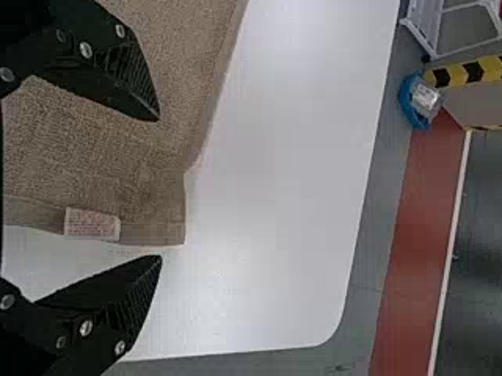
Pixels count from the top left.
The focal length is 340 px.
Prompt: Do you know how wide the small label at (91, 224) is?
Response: 0.016 m

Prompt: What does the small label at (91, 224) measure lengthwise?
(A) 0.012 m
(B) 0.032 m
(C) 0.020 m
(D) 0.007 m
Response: B

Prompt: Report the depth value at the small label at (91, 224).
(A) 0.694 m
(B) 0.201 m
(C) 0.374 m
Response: B

